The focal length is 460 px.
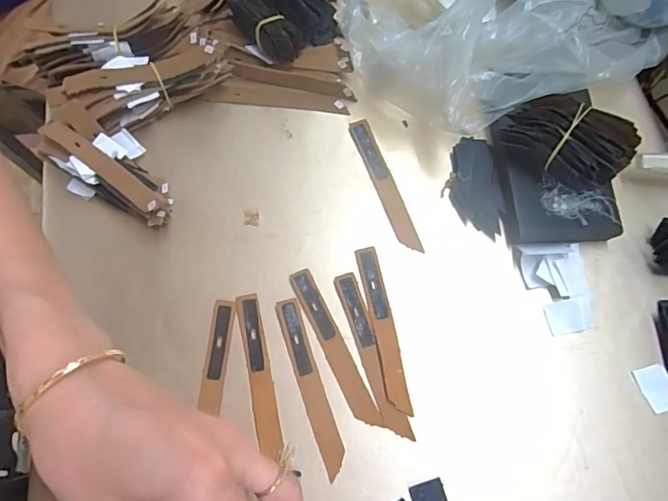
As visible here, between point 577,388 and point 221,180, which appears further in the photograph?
point 221,180

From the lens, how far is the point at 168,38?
1.295 feet

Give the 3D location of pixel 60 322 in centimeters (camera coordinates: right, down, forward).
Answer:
(-12.8, 3.4, 21.7)

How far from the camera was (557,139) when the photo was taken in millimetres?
334

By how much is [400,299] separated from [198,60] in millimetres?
250

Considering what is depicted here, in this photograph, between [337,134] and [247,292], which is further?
[337,134]

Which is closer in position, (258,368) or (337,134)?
(258,368)

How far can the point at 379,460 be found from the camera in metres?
0.318

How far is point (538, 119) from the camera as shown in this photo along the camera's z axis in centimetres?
34.5

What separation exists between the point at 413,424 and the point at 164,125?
1.041 ft

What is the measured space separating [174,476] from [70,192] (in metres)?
0.283

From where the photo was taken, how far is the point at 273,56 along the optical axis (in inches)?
16.14

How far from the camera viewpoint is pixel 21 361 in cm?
20.1

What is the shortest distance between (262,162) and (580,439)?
1.043 ft

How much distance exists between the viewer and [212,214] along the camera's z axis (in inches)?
14.84

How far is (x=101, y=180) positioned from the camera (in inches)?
14.17

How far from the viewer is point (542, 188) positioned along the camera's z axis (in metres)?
0.360

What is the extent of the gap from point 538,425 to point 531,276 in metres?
0.107

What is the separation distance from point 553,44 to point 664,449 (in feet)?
0.979

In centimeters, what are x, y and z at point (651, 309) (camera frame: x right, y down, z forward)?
(24.2, 4.5, 35.2)

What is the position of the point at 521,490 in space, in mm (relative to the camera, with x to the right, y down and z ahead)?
(126, 162, 312)
